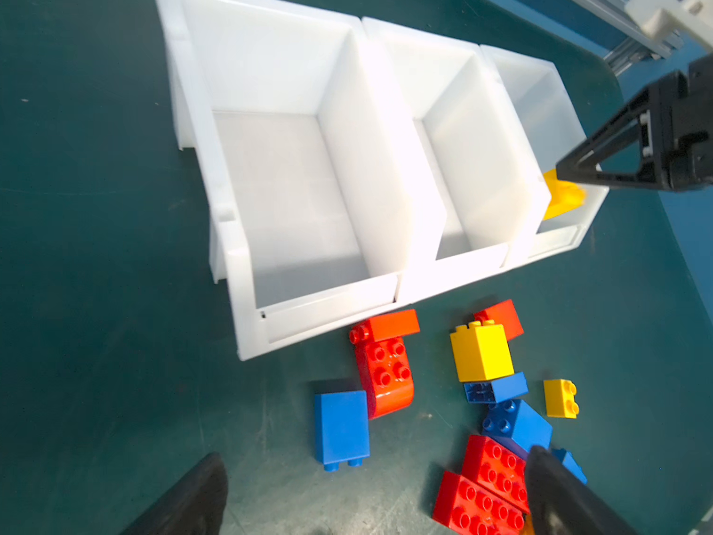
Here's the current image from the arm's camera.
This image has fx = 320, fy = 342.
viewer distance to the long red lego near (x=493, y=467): 9 inches
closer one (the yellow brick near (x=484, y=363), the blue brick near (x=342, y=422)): the blue brick
